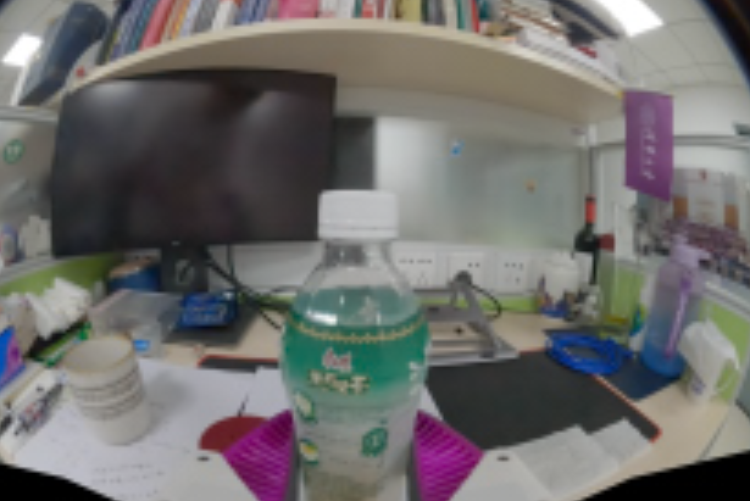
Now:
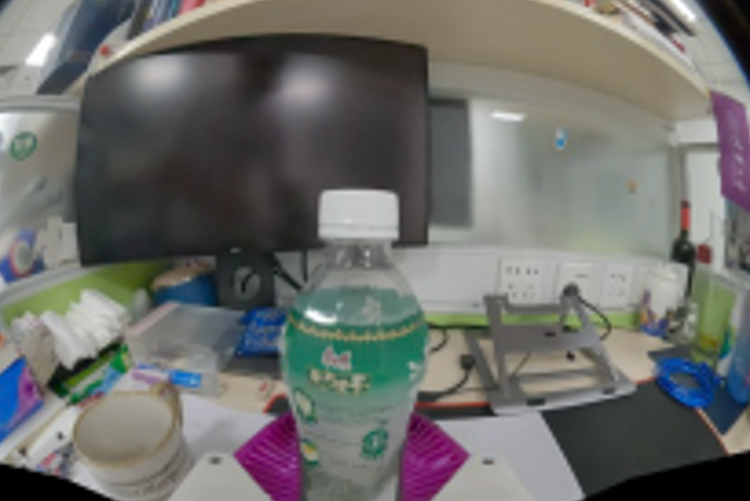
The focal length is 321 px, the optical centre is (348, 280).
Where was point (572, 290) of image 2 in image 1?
[463, 277]
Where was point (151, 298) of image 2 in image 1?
[107, 286]
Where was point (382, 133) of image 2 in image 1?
[293, 149]
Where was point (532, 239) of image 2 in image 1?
[427, 234]
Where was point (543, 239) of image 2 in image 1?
[437, 234]
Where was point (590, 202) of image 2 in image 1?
[485, 202]
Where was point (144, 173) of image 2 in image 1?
[107, 180]
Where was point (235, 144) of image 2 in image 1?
[179, 159]
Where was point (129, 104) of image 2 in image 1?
[98, 122]
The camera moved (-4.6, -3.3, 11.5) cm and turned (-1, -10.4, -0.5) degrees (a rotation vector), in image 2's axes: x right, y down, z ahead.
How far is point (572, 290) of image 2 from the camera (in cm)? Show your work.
Same point in image 1: (463, 277)
Lens distortion: too large to triangulate
Depth ≈ 46.0 cm
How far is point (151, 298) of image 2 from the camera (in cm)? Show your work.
Same point in image 1: (107, 286)
Lens distortion: too large to triangulate
Depth ≈ 50.6 cm
